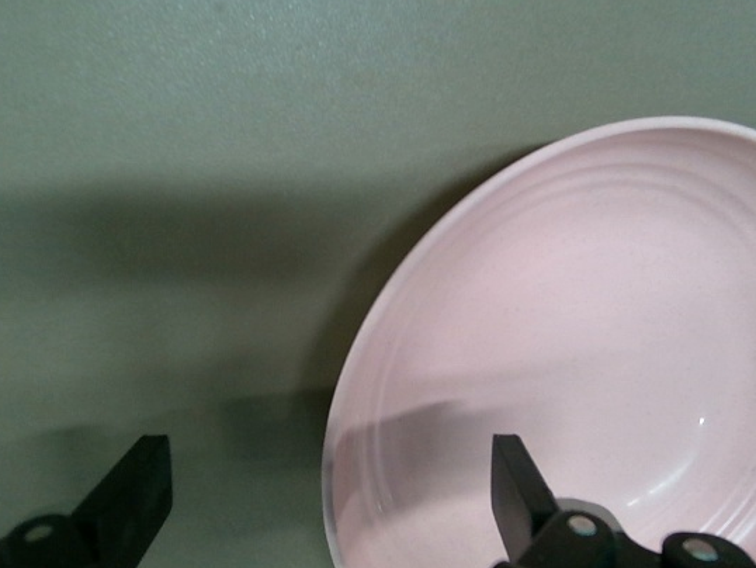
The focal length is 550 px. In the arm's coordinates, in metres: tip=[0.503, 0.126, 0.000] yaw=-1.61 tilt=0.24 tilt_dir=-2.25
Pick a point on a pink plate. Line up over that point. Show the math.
Pink plate: at (604, 308)
Where the gripper would land: (332, 446)
Error right in the image: about 0.094 m
Error up in the image: about 0.033 m
Image right, in the arm's axes = (cos(yaw), sin(yaw)) = (cos(-1.61), sin(-1.61)) = (-0.039, -0.999)
Image up, in the arm's axes = (-sin(yaw), cos(yaw)) = (0.999, -0.039)
Move = error right * image right + error up * image up = 0.094 * (-0.039, -0.999) + 0.033 * (0.999, -0.039) = (0.029, -0.095) m
Target = tip + move = (0.503, 0.126) + (0.029, -0.095) = (0.532, 0.031) m
Distance to move = sqrt(0.029^2 + (-0.095)^2) = 0.099 m
Lined up before moving (within 0.02 m)? 0.099 >= 0.02, so no
